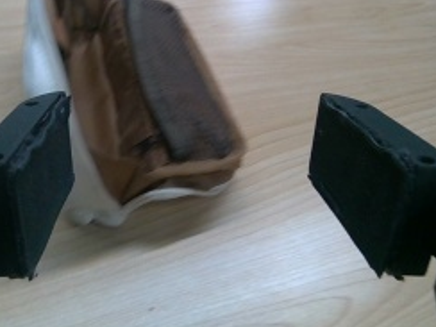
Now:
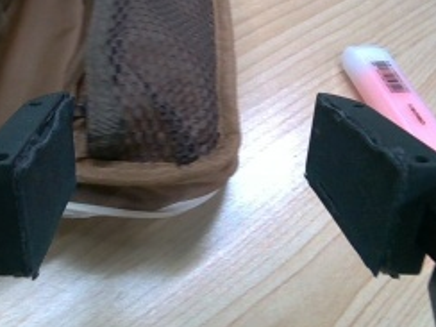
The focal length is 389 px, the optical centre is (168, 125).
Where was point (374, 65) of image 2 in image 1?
out of view
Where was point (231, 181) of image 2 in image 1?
hidden
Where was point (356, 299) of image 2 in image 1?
out of view
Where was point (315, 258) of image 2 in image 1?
hidden
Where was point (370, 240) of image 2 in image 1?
on the gripper
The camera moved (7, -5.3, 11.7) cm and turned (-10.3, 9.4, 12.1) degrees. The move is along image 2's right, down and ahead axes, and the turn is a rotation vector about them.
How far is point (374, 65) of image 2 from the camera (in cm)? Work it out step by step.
Match in image 1: out of view, so can't triangulate
Depth ≈ 20.6 cm
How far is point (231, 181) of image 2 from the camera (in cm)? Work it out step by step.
Match in image 1: hidden, so can't triangulate
Depth ≈ 17.4 cm
